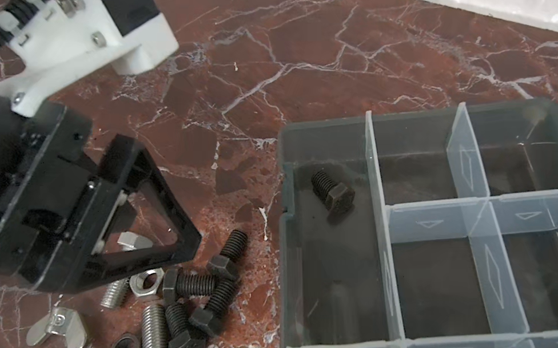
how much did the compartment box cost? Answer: Can't tell from a photo.
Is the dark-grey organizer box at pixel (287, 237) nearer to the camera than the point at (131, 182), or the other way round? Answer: The closer one is the point at (131, 182).
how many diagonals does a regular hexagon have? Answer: A hexagon has nine diagonals.
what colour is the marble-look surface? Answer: Reddish-brown with pale veins.
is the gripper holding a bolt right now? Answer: No, it's empty.
